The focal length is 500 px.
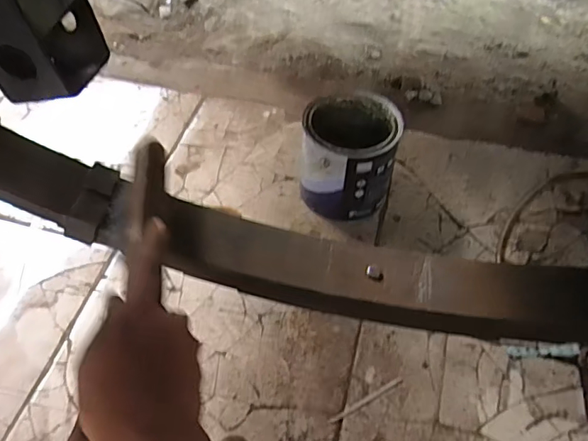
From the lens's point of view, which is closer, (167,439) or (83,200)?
(167,439)

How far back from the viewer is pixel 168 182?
33.54 inches

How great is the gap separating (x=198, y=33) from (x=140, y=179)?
2.562ft

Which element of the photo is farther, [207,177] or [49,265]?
[207,177]

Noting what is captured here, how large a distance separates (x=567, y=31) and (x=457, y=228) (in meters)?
0.624

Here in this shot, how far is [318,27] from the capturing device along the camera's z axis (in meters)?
1.108

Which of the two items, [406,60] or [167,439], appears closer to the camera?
[167,439]

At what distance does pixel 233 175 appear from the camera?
0.865 meters

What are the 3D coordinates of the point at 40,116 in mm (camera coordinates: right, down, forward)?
(-478, -196, 923)

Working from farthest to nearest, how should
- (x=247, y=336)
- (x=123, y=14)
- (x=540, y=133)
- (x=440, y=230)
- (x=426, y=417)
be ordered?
(x=123, y=14)
(x=540, y=133)
(x=440, y=230)
(x=247, y=336)
(x=426, y=417)

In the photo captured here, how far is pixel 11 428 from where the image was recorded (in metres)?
0.606

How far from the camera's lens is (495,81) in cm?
98.3

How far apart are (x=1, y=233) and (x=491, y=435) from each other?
0.777 metres

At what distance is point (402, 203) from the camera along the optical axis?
2.714 feet

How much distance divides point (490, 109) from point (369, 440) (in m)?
0.641

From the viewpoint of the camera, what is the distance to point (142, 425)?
0.301 metres

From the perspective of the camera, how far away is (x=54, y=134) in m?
0.893

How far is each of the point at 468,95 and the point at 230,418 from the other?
0.727m

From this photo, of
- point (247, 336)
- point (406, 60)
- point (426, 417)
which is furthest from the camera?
point (406, 60)

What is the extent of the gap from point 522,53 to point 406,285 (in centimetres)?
77.5

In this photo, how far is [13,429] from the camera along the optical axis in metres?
0.606

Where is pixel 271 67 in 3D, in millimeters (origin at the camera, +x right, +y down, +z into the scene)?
(-47, -312, 1016)

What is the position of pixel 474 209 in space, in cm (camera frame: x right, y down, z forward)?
(29.1, -1.8, 81.2)
